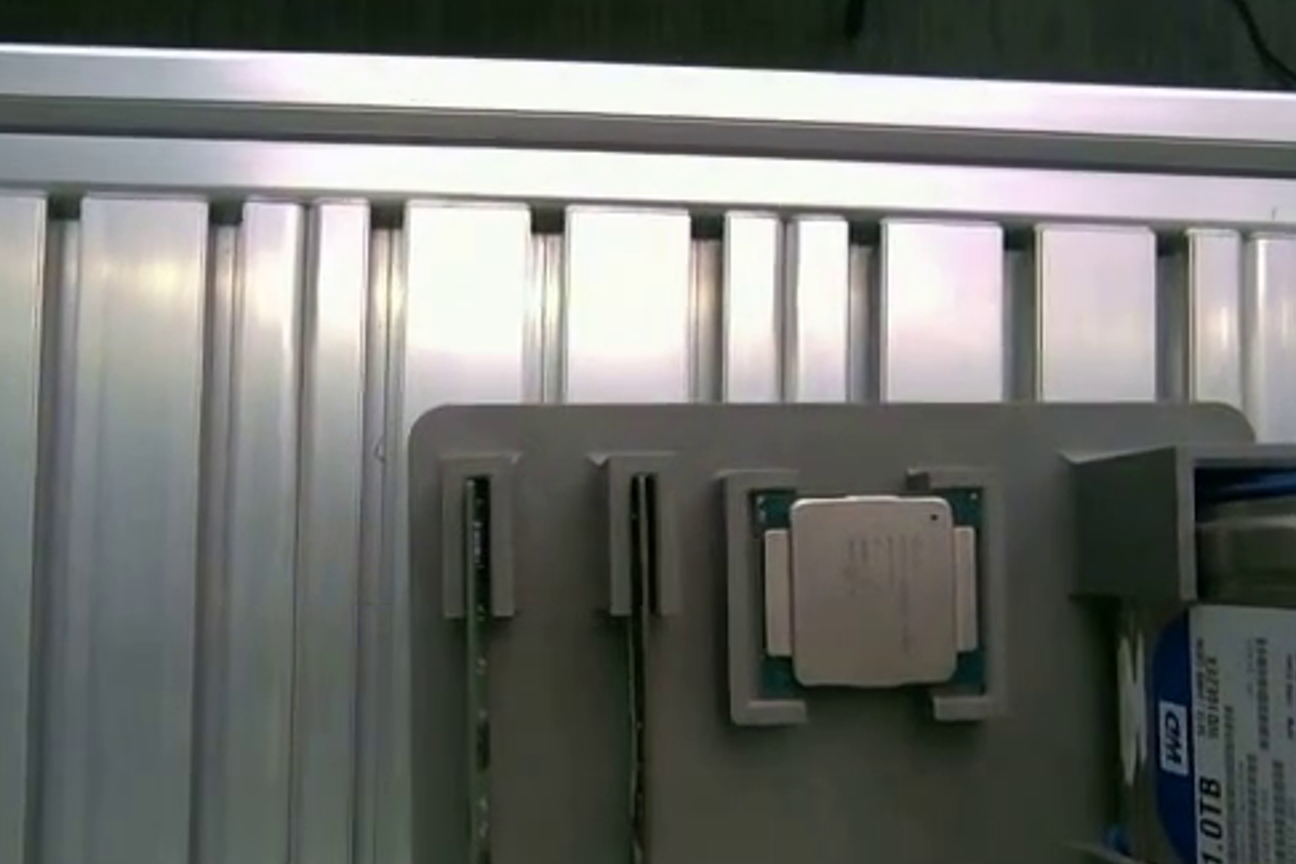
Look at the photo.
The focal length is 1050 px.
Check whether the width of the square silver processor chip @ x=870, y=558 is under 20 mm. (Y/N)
N
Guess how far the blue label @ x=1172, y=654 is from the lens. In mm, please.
Looks like 227 mm.
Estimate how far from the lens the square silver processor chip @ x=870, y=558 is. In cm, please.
The camera is 23.8 cm from the square silver processor chip @ x=870, y=558.
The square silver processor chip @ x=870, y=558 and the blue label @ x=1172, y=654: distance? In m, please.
~0.067 m
